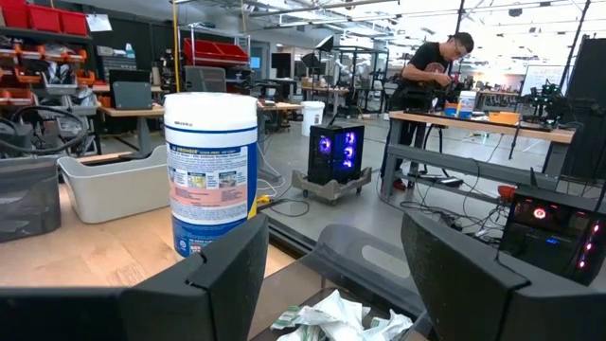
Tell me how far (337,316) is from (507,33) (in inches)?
217.45

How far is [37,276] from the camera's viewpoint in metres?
0.362

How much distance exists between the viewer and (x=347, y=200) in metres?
2.714

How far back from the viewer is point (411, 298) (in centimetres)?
32.8

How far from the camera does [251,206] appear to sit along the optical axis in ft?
1.313

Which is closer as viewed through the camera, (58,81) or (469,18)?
(58,81)

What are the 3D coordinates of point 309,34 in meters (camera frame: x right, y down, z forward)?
(0.093, -2.214, 4.977)

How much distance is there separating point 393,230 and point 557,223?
3.202ft

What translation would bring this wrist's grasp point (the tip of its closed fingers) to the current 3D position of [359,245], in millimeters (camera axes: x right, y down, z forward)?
(53, 66, 244)

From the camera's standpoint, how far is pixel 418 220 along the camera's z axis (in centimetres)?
9.6

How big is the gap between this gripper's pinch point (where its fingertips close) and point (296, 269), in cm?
24.1

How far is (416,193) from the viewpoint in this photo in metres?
2.907

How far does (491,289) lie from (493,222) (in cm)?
274.2

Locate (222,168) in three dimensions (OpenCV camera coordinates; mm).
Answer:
(-92, -4, 351)

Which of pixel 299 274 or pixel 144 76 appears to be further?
pixel 144 76

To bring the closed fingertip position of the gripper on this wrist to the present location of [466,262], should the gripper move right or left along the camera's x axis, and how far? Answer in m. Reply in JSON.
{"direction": "right", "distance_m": 0.027}

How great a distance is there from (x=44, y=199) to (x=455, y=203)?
2.869 m

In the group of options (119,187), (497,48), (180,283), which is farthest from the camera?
(497,48)

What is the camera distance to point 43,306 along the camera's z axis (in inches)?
1.43

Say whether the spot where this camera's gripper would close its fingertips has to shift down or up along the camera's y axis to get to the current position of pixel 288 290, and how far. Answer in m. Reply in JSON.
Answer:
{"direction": "down", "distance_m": 0.108}

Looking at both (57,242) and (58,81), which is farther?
(58,81)

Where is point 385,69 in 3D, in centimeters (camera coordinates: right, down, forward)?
(126.5, -157.0, 474.0)

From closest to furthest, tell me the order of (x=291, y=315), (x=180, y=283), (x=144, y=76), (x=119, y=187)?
(x=180, y=283) < (x=291, y=315) < (x=119, y=187) < (x=144, y=76)

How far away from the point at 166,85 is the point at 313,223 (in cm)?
286.4

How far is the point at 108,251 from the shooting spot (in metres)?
0.420

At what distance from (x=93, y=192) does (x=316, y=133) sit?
1.984 m

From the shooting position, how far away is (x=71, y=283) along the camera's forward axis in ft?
1.156
